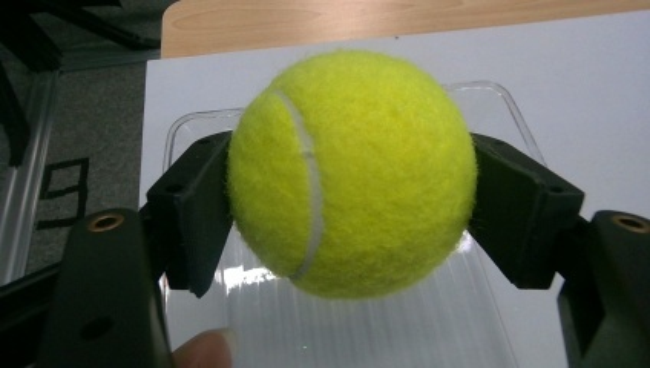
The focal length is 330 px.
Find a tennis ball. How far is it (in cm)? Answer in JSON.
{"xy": [353, 164], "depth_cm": 6.0}
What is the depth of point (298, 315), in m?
0.182
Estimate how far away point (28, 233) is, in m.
0.859
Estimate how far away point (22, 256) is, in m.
0.827
